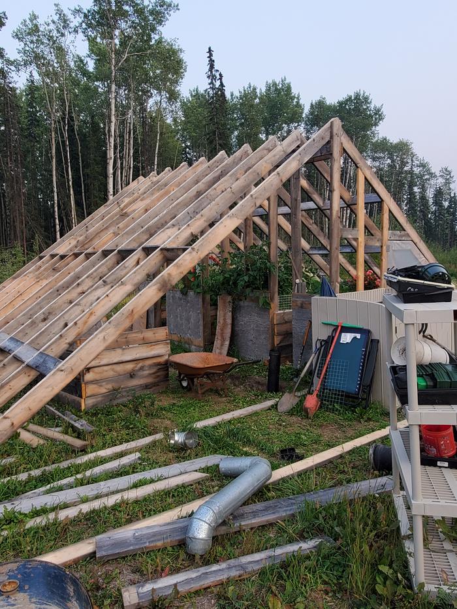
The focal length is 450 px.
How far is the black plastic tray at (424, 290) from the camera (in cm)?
247.1
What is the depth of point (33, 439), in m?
4.699
